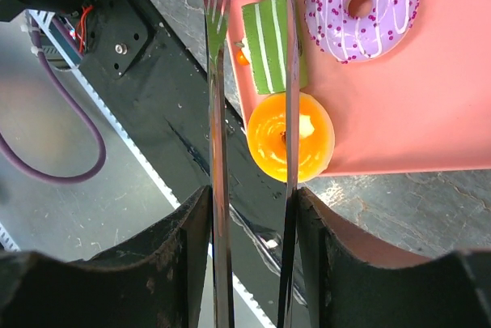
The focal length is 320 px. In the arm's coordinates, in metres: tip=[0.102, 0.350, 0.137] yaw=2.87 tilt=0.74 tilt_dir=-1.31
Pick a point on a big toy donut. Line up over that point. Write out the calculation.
Big toy donut: pixel (351, 38)
Going straight down, the gripper lands at: (252, 194)
Error right in the picture ≈ 0.027 m
Error up in the picture ≈ 0.075 m
Picture right, in the arm's axes = (cos(yaw), sin(yaw)) = (cos(2.87), sin(2.87)) = (-0.963, 0.268)
Picture up, in the arm's axes = (-sin(yaw), cos(yaw)) = (-0.268, -0.963)
Move = error right × picture right + error up × picture up = 0.027 × (-0.963, 0.268) + 0.075 × (-0.268, -0.963) = (-0.046, -0.065) m
New position = tip + move = (0.102, 0.350) + (-0.046, -0.065) = (0.056, 0.285) m
Length of the move = √((-0.046)² + (-0.065)²) = 0.080 m
Lined up to begin with (within 0.02 m)? 0.080 ≥ 0.02, so no
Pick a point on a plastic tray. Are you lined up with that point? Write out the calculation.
Plastic tray: pixel (430, 106)
Going straight down, the gripper lands at: (252, 194)
Error right in the picture ≈ 0.079 m
Error up in the picture ≈ 0.031 m
Picture right, in the arm's axes = (cos(yaw), sin(yaw)) = (cos(2.87), sin(2.87)) = (-0.963, 0.268)
Picture up, in the arm's axes = (-sin(yaw), cos(yaw)) = (-0.268, -0.963)
Move = error right × picture right + error up × picture up = 0.079 × (-0.963, 0.268) + 0.031 × (-0.268, -0.963) = (-0.084, -0.009) m
New position = tip + move = (0.102, 0.350) + (-0.084, -0.009) = (0.018, 0.341) m
Length of the move = √((-0.084)² + (-0.009)²) = 0.084 m
Lined up (within 0.02 m)? 0.084 ≥ 0.02, so no
